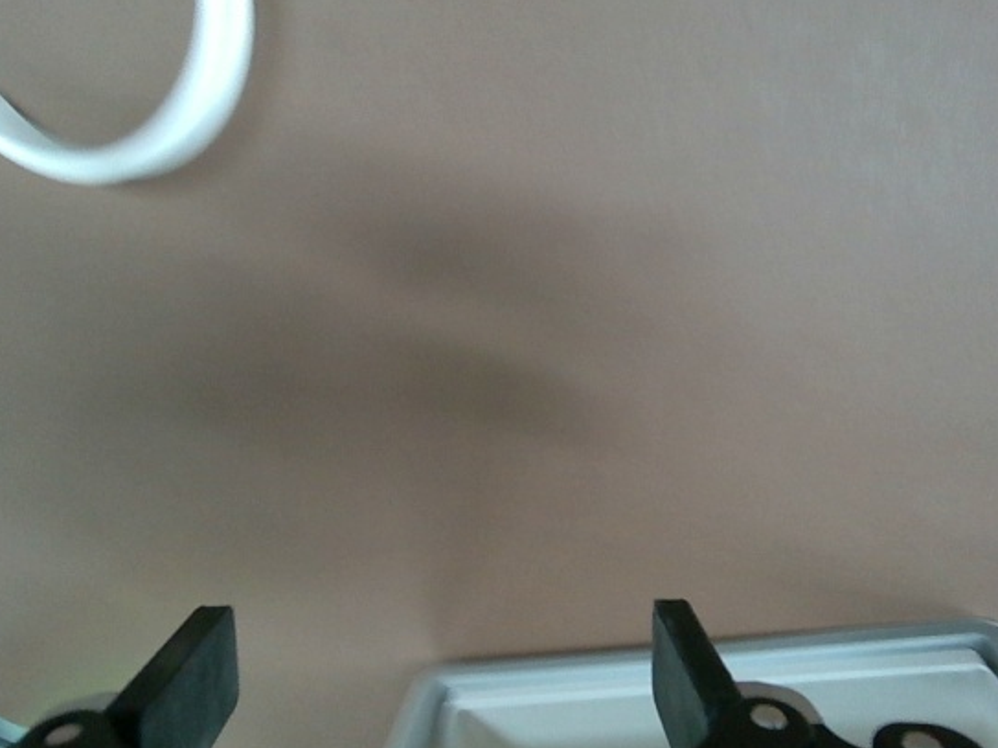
**Looking at the wrist feed, should the fingers be moved up or down to point at the spot at pixel (901, 688)?**
Shift down, then it points at the spot at pixel (901, 688).

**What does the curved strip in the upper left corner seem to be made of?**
Smooth plastic

**What's the left-right separation from the fingertips to the spot at pixel (901, 688), in centimeters?**
Roughly 18.6 cm to the right.

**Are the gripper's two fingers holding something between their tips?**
No, there is nothing held between the tips.

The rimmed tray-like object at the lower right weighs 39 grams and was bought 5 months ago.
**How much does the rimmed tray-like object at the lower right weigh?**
It weighs 39 grams.

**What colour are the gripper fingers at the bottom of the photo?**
Black

